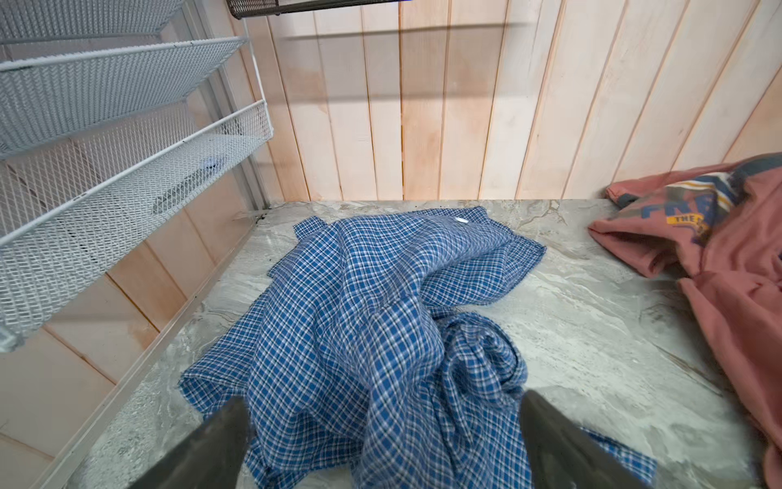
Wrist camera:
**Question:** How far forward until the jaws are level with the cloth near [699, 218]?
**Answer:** Around 18.9 cm to go.

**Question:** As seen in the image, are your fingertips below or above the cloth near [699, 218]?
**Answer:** The fingertips appear below the cloth near [699, 218] in the image.

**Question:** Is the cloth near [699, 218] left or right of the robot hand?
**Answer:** Easy: right.

